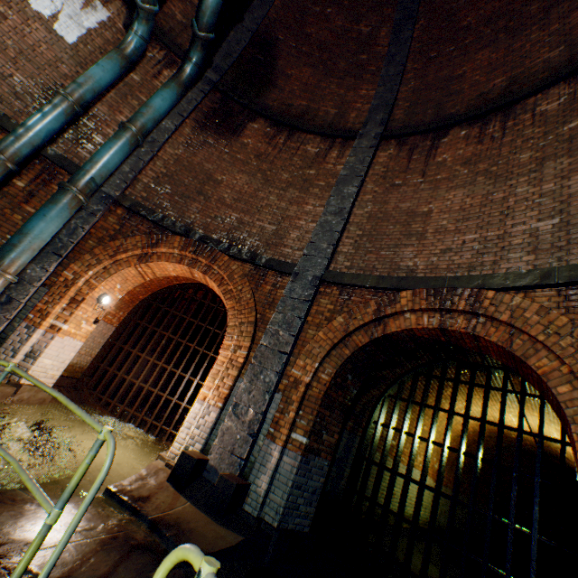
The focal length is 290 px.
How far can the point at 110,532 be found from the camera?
3156mm

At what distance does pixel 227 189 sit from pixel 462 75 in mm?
7220

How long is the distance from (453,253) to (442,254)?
180 mm

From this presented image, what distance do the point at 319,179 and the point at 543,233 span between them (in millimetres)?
5324

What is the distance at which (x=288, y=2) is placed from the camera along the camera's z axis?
983cm

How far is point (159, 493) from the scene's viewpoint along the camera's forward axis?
166 inches

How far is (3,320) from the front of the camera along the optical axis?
18.5 ft

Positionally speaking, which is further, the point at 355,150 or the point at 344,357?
the point at 355,150

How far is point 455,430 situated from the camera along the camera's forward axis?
1053cm

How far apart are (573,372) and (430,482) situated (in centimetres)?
948

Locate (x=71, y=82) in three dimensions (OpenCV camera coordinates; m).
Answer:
(-5.32, -5.05, 7.07)

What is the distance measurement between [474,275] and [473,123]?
465cm

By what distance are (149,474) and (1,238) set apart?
18.7 feet

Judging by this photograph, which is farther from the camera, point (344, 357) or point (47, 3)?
point (47, 3)

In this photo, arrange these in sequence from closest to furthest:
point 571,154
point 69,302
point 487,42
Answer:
point 571,154
point 69,302
point 487,42

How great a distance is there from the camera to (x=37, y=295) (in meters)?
6.10

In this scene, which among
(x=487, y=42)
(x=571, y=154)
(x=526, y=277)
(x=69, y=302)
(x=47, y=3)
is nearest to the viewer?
(x=526, y=277)

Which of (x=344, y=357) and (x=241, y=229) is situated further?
(x=241, y=229)

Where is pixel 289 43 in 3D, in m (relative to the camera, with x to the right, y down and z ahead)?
(0.02, -8.44, 9.95)

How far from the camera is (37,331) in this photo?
19.2ft

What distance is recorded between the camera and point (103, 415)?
26.1ft

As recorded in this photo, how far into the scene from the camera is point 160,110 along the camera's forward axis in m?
7.58

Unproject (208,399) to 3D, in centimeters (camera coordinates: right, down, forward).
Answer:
(-156, 214, 558)
